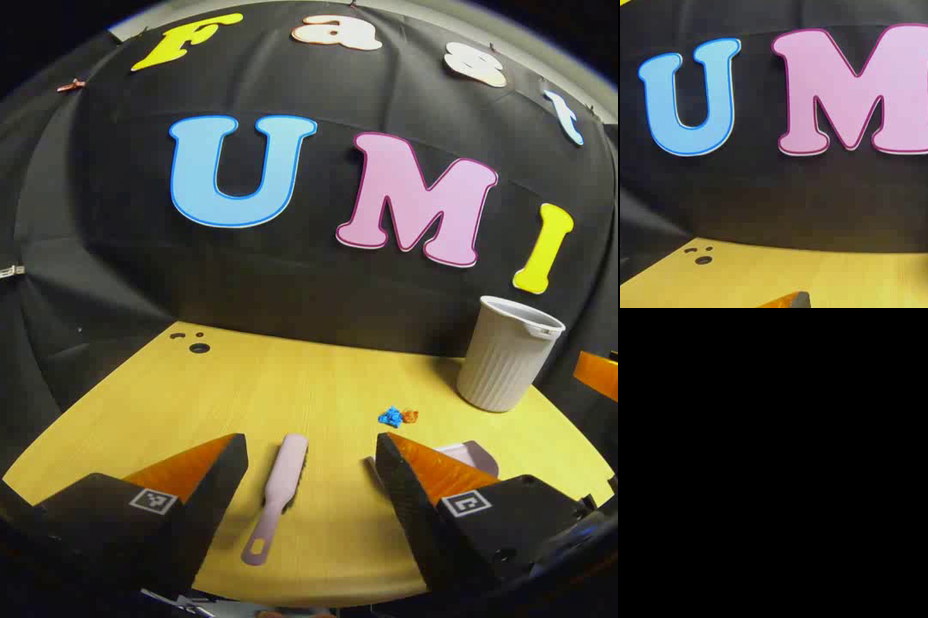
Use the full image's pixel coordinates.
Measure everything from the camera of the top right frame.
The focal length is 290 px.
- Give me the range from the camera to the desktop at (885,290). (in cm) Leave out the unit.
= 50.6
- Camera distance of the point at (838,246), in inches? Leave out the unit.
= 27.0
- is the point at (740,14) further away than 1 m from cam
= no
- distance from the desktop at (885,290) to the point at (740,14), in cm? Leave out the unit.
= 82.0
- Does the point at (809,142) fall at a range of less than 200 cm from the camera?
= yes
